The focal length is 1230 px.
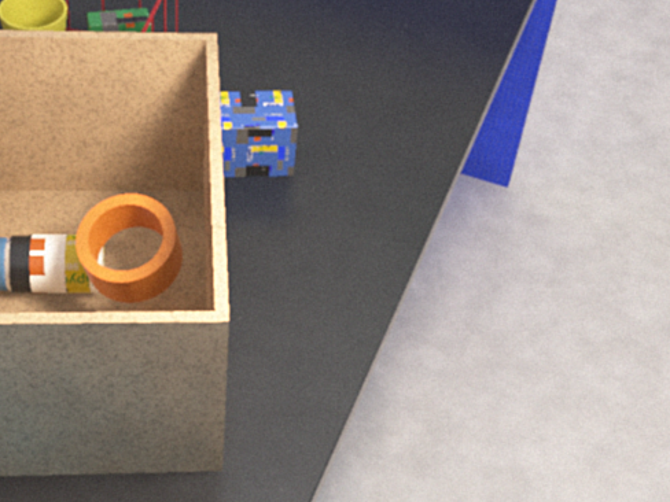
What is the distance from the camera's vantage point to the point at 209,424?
3.696 feet

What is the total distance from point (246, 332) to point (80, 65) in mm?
333

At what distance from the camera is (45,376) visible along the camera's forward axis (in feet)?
3.46

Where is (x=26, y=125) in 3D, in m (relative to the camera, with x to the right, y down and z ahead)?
(-0.339, -0.138, 1.351)

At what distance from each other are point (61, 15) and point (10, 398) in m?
0.63

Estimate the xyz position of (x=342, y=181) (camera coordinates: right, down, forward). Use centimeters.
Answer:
(0.9, -8.3, 148.3)

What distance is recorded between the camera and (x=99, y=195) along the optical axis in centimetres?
142.5

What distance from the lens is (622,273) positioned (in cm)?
228.5

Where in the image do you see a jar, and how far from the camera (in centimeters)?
[39, 265], 127.1 centimeters

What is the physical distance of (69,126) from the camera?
1.36 m

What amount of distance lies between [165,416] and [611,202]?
150.1cm

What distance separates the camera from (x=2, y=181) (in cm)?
140.7

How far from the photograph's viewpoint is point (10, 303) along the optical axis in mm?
1299

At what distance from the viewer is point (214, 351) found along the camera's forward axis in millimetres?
1052
